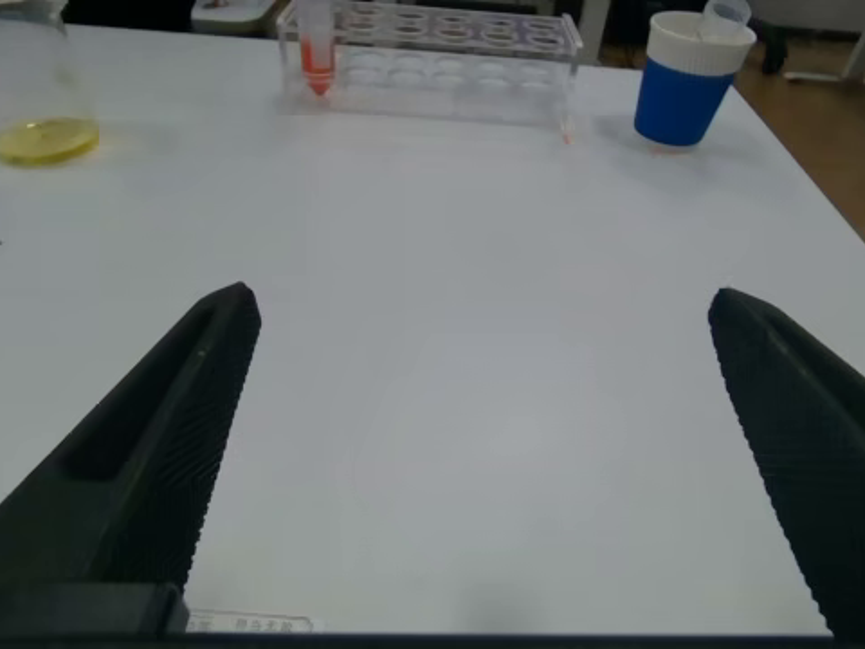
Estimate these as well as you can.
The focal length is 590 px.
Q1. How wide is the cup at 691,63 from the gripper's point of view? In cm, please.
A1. I'd say 6.3 centimeters.

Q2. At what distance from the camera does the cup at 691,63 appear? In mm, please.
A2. That's 433 millimeters.

